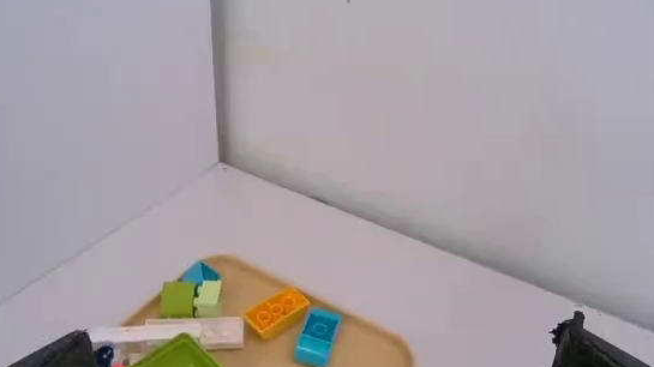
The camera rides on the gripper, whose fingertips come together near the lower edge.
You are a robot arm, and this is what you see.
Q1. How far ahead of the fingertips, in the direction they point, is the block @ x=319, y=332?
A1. 11 inches

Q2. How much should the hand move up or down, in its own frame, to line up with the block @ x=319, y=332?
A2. 10 inches down

